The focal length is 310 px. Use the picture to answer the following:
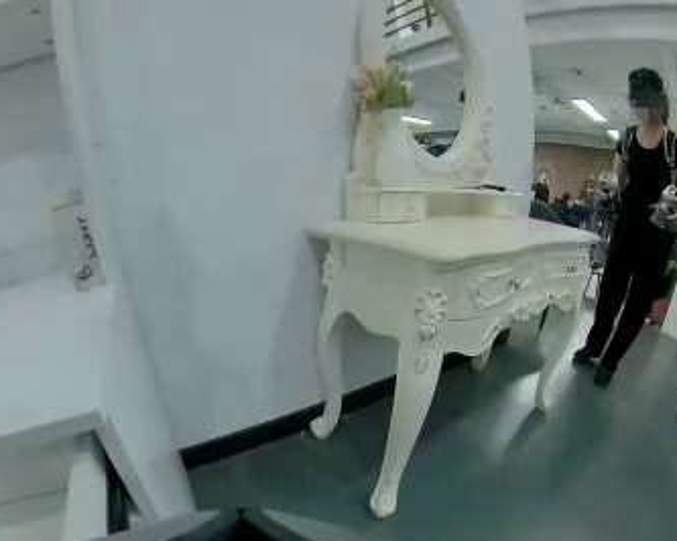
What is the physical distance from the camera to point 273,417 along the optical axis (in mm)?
1012

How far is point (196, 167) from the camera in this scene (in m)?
0.71

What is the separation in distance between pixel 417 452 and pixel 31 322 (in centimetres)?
123.5

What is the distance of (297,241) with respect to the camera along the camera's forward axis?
0.92 meters

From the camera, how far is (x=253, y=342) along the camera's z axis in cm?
89.9

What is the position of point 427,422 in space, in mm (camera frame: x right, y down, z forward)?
(405, 606, 1214)

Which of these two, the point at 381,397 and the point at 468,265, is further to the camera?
the point at 381,397

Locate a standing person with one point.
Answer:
(641, 224)

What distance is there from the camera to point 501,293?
720 millimetres

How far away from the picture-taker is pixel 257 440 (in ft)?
3.23

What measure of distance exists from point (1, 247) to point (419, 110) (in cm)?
135.2

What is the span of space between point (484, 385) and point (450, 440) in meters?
0.48

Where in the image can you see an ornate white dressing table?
(460, 265)

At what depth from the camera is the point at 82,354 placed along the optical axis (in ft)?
0.69

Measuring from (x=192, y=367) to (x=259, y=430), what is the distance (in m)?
0.39

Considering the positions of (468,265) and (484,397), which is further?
(484,397)

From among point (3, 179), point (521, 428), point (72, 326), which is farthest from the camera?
point (521, 428)

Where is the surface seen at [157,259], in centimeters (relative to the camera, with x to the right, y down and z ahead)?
(-44.3, -4.8, 68.9)

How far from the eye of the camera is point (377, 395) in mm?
1316
